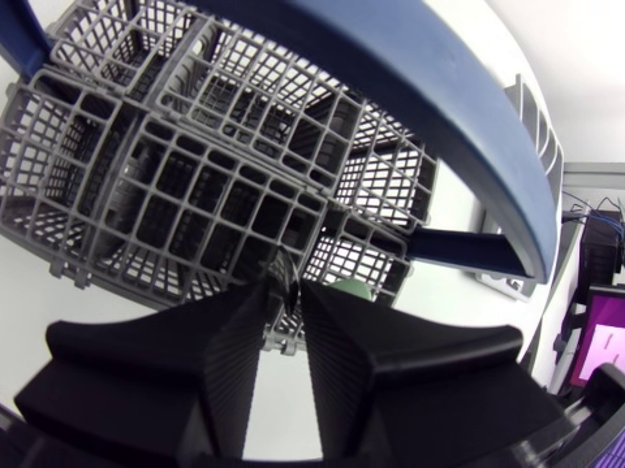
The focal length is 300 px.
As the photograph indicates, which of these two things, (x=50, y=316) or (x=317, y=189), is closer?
(x=317, y=189)

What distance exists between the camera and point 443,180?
349 mm

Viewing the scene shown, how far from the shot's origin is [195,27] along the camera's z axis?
10.1cm

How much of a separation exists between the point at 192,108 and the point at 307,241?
0.250ft

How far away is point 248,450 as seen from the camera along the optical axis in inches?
10.67

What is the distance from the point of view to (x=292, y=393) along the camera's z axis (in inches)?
11.23

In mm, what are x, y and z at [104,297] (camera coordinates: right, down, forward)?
(-167, 55, 193)

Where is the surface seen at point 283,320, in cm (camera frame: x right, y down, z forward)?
(-1.4, 4.2, 13.9)

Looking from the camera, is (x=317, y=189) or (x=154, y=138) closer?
(x=154, y=138)

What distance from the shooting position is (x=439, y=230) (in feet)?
0.474

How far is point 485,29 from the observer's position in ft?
1.313

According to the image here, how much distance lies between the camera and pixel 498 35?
42.7 cm

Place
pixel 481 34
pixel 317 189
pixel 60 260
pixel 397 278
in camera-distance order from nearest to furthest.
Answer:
pixel 60 260 < pixel 317 189 < pixel 397 278 < pixel 481 34

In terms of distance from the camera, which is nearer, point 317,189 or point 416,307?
point 317,189

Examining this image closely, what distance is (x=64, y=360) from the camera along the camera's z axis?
37 millimetres

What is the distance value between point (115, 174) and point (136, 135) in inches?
0.71

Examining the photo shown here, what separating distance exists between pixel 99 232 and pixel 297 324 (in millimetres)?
99

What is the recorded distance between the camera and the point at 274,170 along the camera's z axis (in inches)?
4.80

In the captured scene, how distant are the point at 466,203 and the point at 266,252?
34.9 centimetres

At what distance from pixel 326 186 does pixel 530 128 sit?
1.668 ft

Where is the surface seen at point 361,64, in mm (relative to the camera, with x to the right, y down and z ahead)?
(6, -19, 28)

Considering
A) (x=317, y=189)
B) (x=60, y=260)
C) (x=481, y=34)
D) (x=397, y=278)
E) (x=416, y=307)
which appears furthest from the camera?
(x=481, y=34)

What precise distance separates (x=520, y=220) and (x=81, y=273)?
140mm
